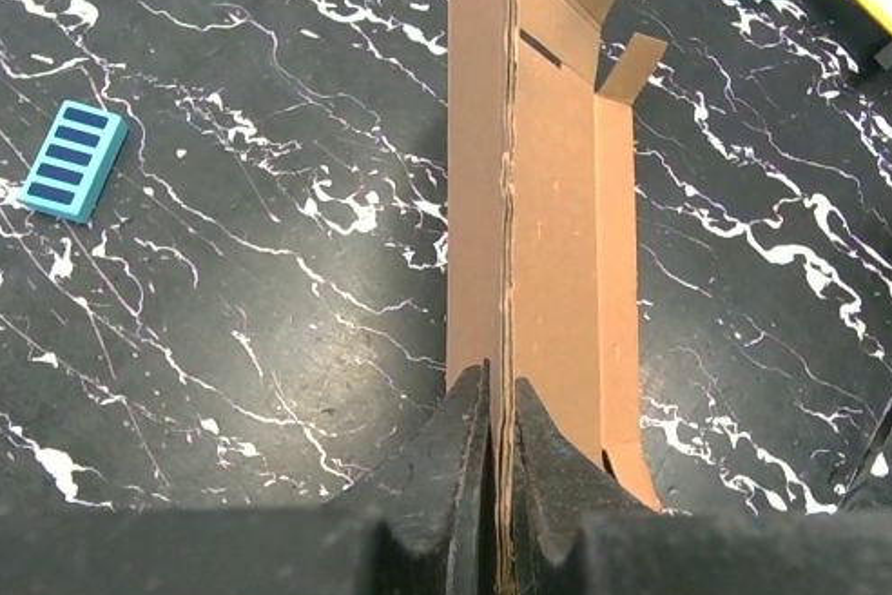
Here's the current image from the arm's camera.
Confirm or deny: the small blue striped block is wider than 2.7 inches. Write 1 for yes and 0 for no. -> 0
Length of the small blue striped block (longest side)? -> About 2.3 inches.
